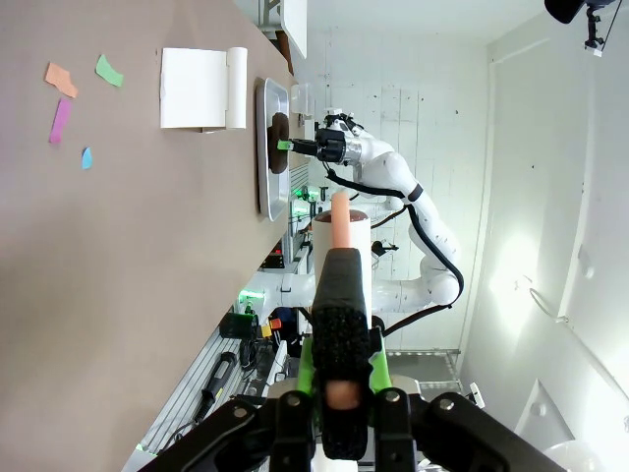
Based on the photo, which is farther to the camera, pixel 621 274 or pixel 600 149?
pixel 600 149

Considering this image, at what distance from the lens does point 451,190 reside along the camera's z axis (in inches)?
151.68

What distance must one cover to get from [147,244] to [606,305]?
7.967 ft

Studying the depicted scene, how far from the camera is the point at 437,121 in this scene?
12.129ft

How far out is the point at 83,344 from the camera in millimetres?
262

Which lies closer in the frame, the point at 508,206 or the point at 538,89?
the point at 538,89

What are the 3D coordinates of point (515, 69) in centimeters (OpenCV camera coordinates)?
(198.9, -170.3, 285.8)

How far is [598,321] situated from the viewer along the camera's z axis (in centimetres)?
173.6

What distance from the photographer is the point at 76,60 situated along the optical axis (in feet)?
0.743

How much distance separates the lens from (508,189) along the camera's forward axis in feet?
10.594

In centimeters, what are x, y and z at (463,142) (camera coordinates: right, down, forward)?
(168.0, -112.1, 369.2)

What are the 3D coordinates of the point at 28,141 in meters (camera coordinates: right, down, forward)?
(-0.208, -0.073, 0.193)

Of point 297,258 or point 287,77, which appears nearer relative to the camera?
point 287,77

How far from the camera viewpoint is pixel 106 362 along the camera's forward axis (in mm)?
294

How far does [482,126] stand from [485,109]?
20.1 cm

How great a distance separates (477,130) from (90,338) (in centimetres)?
414.8

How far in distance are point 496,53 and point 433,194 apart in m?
1.812

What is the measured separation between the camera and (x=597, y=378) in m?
1.635

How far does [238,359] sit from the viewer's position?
1.119 m

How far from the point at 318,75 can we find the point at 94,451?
4.153 metres

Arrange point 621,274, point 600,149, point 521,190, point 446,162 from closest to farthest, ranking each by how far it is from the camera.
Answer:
point 621,274 < point 600,149 < point 521,190 < point 446,162

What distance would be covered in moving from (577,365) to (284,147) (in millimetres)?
2384

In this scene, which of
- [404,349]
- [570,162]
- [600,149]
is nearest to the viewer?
[600,149]
